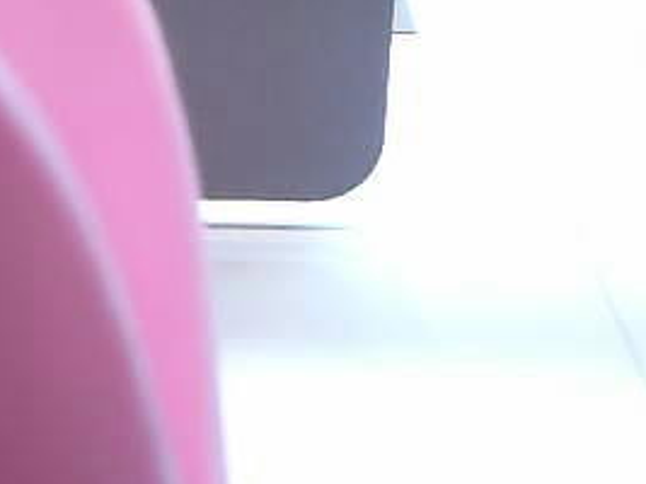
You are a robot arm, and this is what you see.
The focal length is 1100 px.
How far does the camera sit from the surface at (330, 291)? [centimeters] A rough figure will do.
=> 53 centimeters.
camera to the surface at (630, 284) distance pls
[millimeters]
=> 544 millimeters.
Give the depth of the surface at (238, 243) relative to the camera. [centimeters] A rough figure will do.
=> 56 centimeters.
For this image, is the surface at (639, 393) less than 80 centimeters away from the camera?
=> Yes.
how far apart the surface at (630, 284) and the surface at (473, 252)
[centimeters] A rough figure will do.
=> 7 centimeters.
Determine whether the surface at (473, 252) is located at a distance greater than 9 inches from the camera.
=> Yes.
